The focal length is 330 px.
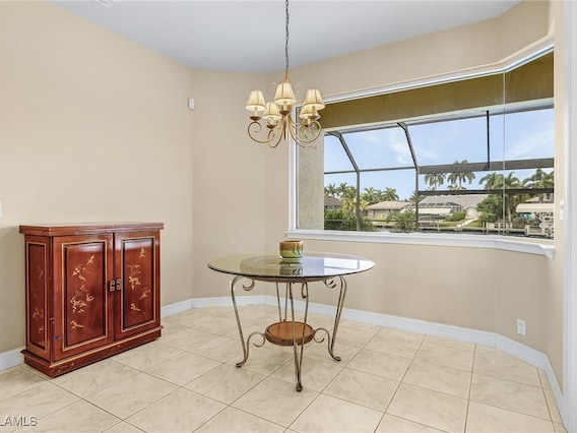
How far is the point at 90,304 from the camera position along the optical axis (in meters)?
2.57

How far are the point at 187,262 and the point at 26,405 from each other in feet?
6.83

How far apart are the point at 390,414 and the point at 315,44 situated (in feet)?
10.6

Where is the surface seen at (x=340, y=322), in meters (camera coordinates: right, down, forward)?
(0.55, 1.12, 3.53)

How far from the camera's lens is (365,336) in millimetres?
3122

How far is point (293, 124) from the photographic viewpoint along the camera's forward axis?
2.57 meters

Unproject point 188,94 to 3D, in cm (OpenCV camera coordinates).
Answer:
(-119, -145, 398)

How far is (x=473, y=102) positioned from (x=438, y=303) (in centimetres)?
189

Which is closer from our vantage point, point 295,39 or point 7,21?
point 7,21

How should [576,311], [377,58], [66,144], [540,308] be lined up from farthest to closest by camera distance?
[377,58]
[66,144]
[540,308]
[576,311]

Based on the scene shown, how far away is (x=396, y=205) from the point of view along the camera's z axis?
3.53 m

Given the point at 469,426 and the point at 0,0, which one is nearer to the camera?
the point at 469,426

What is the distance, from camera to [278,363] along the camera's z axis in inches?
102

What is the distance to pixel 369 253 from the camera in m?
3.51

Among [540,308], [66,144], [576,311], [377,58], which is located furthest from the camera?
[377,58]

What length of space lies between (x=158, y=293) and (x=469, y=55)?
140 inches

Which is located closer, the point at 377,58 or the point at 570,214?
the point at 570,214

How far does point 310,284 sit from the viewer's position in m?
3.90

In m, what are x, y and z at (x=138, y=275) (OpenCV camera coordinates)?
(-1.31, 0.52, 2.95)

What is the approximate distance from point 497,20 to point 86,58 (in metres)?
3.60

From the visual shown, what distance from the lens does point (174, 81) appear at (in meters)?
3.81

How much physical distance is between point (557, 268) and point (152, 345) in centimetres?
311

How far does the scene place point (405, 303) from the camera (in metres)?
3.30
